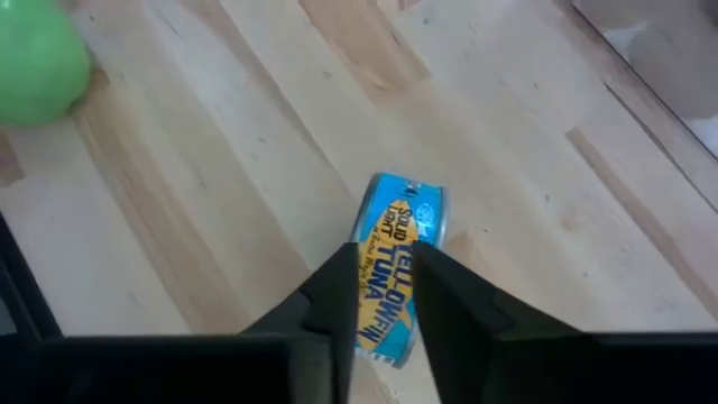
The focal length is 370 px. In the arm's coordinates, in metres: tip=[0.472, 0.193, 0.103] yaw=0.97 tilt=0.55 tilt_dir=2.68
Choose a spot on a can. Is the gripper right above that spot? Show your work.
Can: pixel (392, 264)
Spot straight below the gripper: (391, 263)
Error right in the image ~ 0.000 m
Error up in the image ~ 0.000 m
Image right, in the arm's axes = (cos(yaw), sin(yaw)) = (cos(0.97), sin(0.97)) = (0.565, 0.825)
Image up, in the arm's axes = (-sin(yaw), cos(yaw)) = (-0.825, 0.565)
Move = error right * image right + error up * image up = 0.000 * (0.565, 0.825) + 0.000 * (-0.825, 0.565) = (0.000, 0.000) m
Target = tip + move = (0.472, 0.193) + (0.000, 0.000) = (0.472, 0.193) m
Distance to move = sqrt(0.000**2 + 0.000**2) = 0.000 m
Lined up (within 0.02 m)? 0.000 < 0.02, so yes
